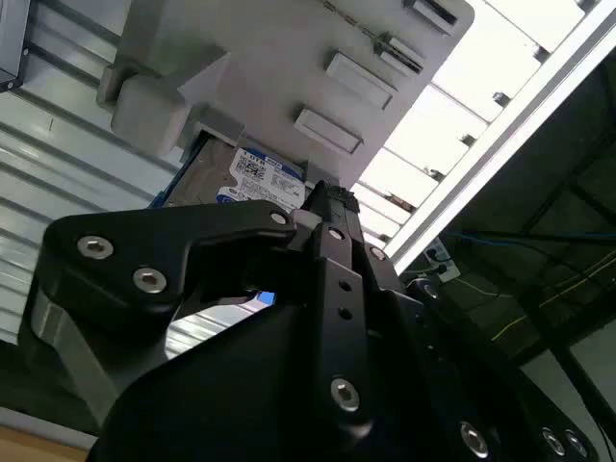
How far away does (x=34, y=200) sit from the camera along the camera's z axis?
1.203 ft

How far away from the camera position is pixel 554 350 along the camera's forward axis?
1.320 metres

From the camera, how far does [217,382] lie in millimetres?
64

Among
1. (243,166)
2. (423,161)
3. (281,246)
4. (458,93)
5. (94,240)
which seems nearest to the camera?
(94,240)

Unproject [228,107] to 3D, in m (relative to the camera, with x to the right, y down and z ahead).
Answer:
(-0.063, -0.098, 0.307)

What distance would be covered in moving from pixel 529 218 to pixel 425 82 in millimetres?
1166

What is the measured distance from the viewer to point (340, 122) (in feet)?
1.023

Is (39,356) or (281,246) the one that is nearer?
(39,356)

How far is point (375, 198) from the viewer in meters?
0.360

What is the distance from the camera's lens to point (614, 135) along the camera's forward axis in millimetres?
1107

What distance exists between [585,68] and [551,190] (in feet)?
3.514

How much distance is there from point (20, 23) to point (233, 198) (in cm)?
21.3

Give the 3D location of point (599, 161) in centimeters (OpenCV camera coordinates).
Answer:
(89.2, -20.7, 114.9)

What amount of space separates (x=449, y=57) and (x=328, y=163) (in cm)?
12.4

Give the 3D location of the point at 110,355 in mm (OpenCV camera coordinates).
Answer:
(-33, 21, 64)

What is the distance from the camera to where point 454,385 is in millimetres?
77

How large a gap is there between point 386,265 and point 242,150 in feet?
0.653

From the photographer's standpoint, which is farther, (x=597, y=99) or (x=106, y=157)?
(x=597, y=99)

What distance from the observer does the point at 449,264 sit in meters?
1.370

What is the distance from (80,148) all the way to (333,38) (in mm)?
239

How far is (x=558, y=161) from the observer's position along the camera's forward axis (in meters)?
1.155

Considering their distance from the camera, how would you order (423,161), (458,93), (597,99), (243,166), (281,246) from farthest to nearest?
(597,99) > (423,161) > (458,93) > (243,166) > (281,246)
